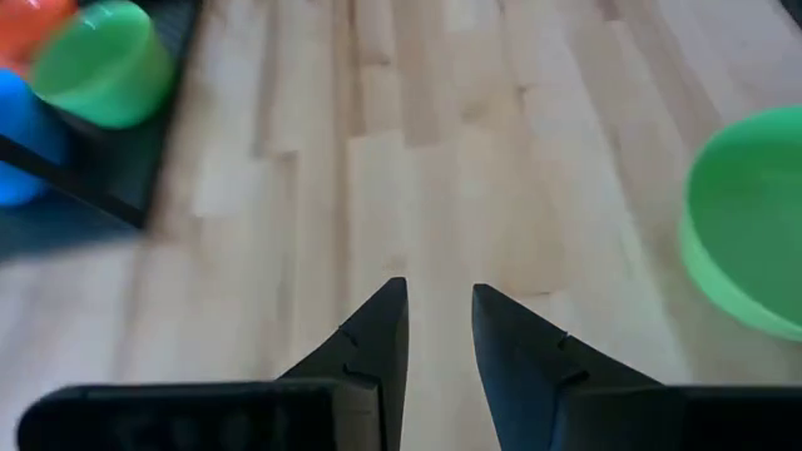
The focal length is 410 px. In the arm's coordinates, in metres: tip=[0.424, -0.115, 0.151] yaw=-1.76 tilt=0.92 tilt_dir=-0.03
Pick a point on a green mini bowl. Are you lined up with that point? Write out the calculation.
Green mini bowl: pixel (742, 217)
Spot straight below the gripper: (474, 390)
Error right in the picture ≈ 0.158 m
Error up in the picture ≈ 0.082 m
Picture right, in the arm's axes = (cos(yaw), sin(yaw)) = (cos(-1.76), sin(-1.76)) = (-0.188, -0.982)
Picture up, in the arm's axes = (-sin(yaw), cos(yaw)) = (0.982, -0.188)
Move = error right * picture right + error up * picture up = 0.158 * (-0.188, -0.982) + 0.082 * (0.982, -0.188) = (0.051, -0.171) m
Goal = tip + move = (0.424, -0.115) + (0.051, -0.171) = (0.475, -0.286) m
Distance to move = sqrt(0.051^2 + (-0.171)^2) = 0.178 m
Lined up (within 0.02 m)? 0.178 >= 0.02, so no
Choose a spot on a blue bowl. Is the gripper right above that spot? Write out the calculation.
Blue bowl: pixel (31, 127)
Spot straight below the gripper: (474, 390)
Error right in the picture ≈ -0.359 m
Error up in the picture ≈ 0.218 m
Picture right, in the arm's axes = (cos(yaw), sin(yaw)) = (cos(-1.76), sin(-1.76)) = (-0.188, -0.982)
Picture up, in the arm's axes = (-sin(yaw), cos(yaw)) = (0.982, -0.188)
Move = error right * picture right + error up * picture up = -0.359 * (-0.188, -0.982) + 0.218 * (0.982, -0.188) = (0.282, 0.312) m
Goal = tip + move = (0.424, -0.115) + (0.282, 0.312) = (0.706, 0.197) m
Distance to move = sqrt(0.282^2 + 0.312^2) = 0.421 m
Lined up (within 0.02 m)? 0.421 >= 0.02, so no
